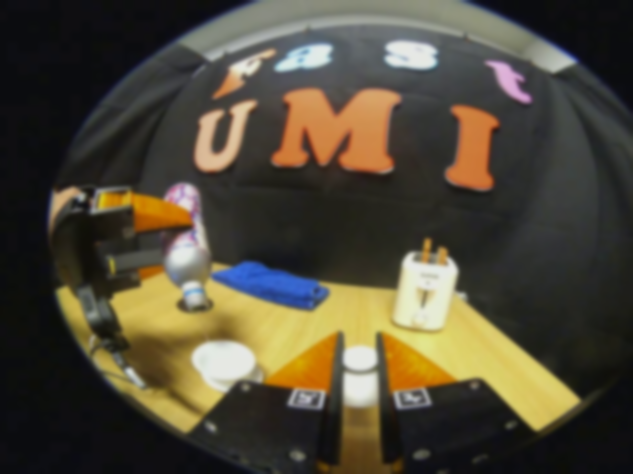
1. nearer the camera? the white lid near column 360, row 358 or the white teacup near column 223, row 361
The white lid, I think.
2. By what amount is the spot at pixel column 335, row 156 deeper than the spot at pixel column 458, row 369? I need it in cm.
Roughly 35.9 cm.
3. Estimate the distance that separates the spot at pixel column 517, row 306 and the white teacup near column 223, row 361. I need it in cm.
I'd say 82.1 cm.
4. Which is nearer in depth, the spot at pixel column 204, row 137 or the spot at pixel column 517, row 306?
The spot at pixel column 517, row 306 sits closer.
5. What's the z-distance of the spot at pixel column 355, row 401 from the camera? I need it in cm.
It's roughly 7.7 cm from the lens.
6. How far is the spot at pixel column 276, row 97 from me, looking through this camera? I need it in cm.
About 58.6 cm.
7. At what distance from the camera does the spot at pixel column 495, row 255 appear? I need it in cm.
I'd estimate 46.5 cm.
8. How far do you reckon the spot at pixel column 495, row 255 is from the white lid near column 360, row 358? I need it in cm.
My estimate is 61.5 cm.
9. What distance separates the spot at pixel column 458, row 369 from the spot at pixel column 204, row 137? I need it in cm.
Close to 109.2 cm.
